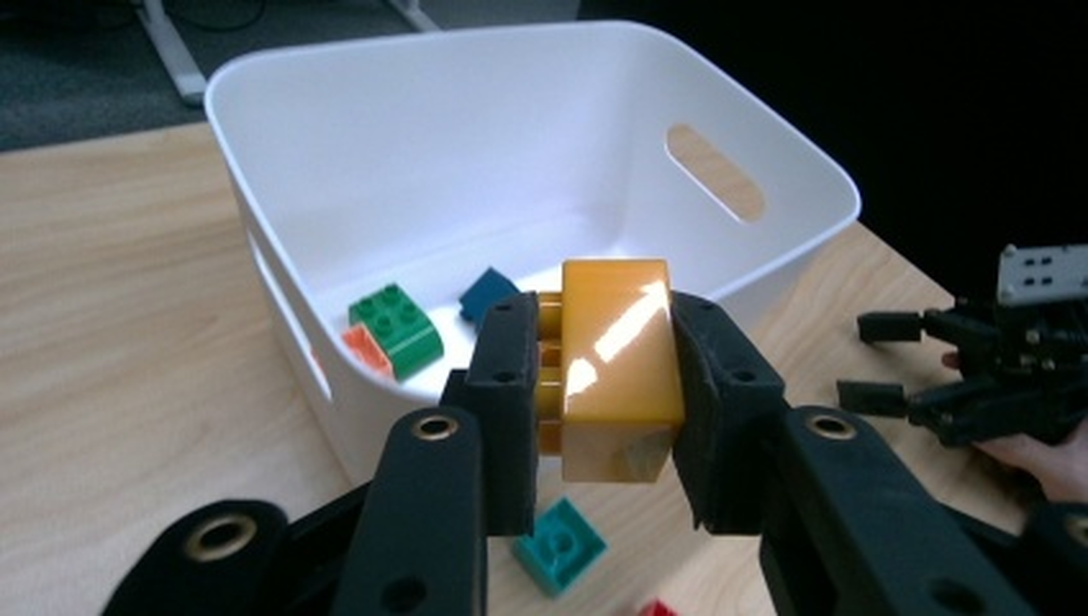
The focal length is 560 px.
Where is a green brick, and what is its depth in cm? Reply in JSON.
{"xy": [399, 324], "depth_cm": 30.2}
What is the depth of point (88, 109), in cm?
124.7
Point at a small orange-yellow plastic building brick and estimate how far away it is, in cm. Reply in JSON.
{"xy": [609, 396], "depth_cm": 9.1}
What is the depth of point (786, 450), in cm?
6.8
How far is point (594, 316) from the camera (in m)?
0.107
